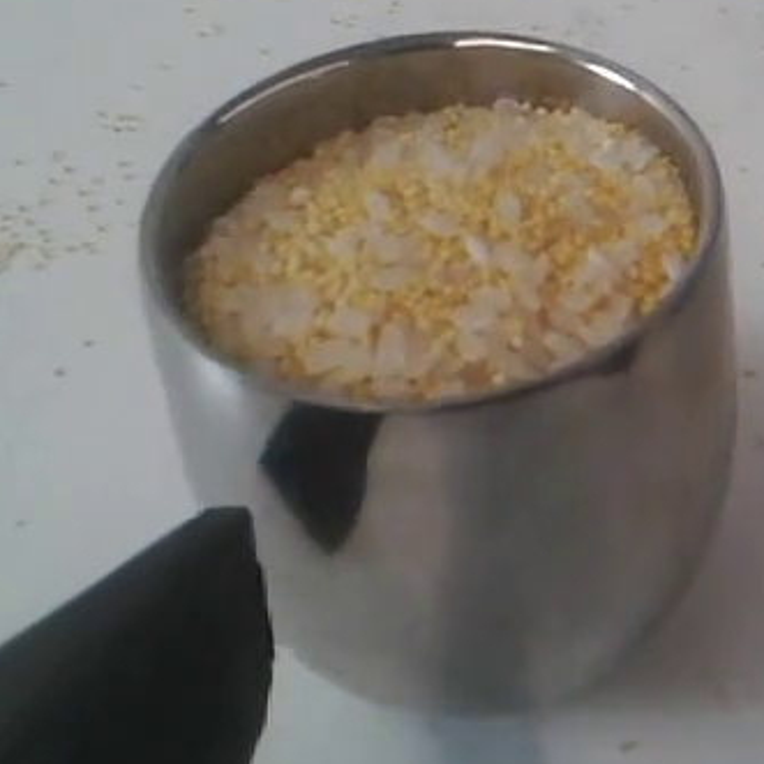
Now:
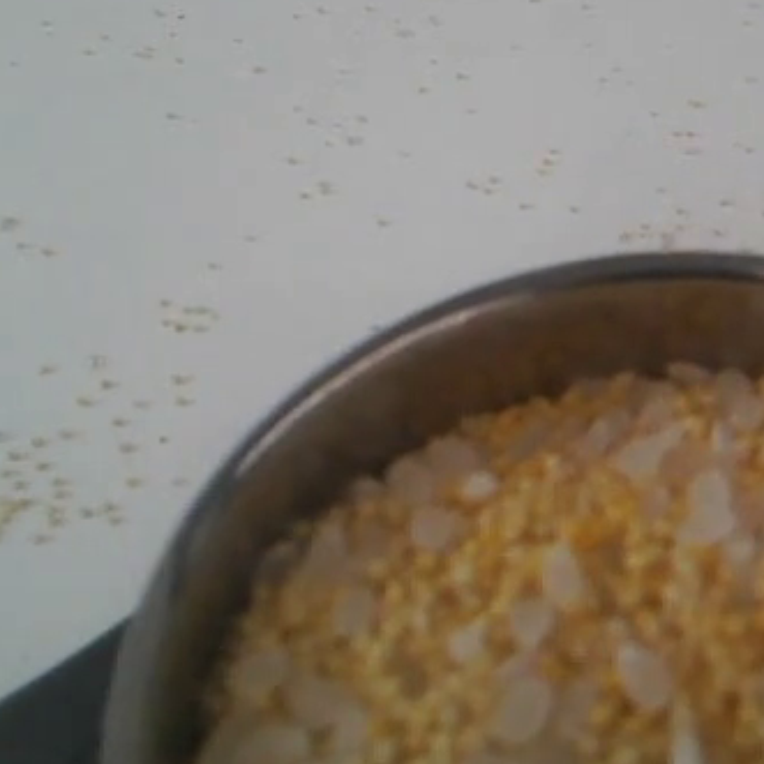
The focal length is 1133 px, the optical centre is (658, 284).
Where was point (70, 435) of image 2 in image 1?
[47, 202]
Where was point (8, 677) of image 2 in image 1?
[35, 343]
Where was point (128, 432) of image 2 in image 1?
[91, 199]
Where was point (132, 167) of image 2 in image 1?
[55, 20]
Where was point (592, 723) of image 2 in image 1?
moved
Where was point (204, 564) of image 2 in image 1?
[203, 140]
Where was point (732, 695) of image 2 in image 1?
moved
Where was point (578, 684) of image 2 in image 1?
moved
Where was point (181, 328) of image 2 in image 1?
[118, 130]
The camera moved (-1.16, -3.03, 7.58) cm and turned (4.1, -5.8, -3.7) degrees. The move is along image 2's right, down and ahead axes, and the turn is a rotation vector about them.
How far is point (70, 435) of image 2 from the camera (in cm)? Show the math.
Match in image 1: (47, 202)
Lens distortion: small
With the camera's turn undone = (47, 202) rotated by (-4.1, 5.8, 3.7) degrees = (193, 251)
Shift in y = 251 - 435 = -184 px
Pixels from centre = 251 - 284 = -33 px
Depth = (focal length * move down - pixels from centre * move ahead) / shift = (1133 * (-3.03) - (-33) * 7.58) / (-184) = (-3432.99 - (-250.14)) / (-184) = -3182.85 / (-184) = 17.3 cm
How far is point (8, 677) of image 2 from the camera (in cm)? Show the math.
Match in image 1: (35, 343)
Lens distortion: too large to triangulate
Depth by eye ~ 14.7 cm
